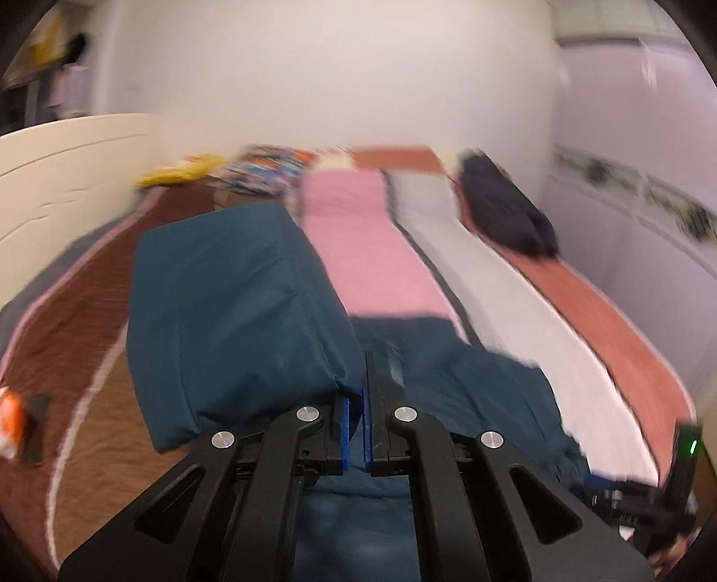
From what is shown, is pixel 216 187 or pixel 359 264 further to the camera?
pixel 216 187

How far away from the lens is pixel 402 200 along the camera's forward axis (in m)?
1.12

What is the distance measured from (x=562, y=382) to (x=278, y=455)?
0.54 m

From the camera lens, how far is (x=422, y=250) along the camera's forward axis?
0.80 m

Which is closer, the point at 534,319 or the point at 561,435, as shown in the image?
the point at 561,435

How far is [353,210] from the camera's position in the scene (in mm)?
1068

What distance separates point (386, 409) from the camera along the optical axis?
0.08 meters

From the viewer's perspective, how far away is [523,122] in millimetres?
1301

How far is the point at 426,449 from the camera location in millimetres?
62

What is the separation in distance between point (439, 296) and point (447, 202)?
74.2 centimetres

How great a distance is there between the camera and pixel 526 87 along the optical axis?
114.8 cm

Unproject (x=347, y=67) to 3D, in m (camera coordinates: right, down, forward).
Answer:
(-0.035, -1.193, 1.096)

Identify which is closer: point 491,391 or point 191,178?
point 491,391

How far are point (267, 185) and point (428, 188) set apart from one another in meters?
0.70

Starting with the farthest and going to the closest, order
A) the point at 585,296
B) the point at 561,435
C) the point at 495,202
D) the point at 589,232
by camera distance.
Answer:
the point at 589,232 → the point at 495,202 → the point at 585,296 → the point at 561,435

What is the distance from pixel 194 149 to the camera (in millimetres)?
1222

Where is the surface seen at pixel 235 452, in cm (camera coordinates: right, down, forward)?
(-3.2, 4.2, 6.1)

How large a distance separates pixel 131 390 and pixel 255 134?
54.48 inches

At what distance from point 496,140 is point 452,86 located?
17.53 inches

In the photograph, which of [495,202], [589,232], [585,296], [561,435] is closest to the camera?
[561,435]

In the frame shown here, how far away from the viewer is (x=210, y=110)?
1.12 metres

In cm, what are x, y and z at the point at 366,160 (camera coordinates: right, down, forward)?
(5.9, -65.2, 123.2)

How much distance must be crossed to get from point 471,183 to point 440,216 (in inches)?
8.97
